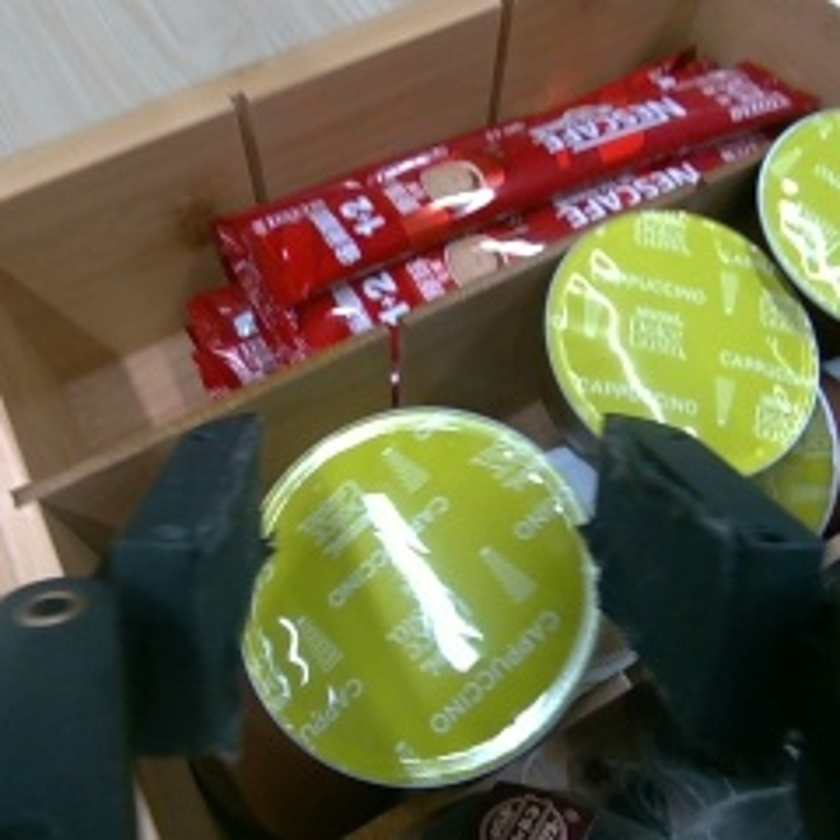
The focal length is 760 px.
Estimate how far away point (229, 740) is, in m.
0.08
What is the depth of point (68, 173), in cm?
16.0
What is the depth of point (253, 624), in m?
0.09
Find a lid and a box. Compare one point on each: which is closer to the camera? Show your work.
Lid: pixel (418, 645), depth ≈ 8.5 cm
Box: pixel (50, 253), depth ≈ 17.4 cm
Comparison: 8.5 < 17.4
Answer: lid
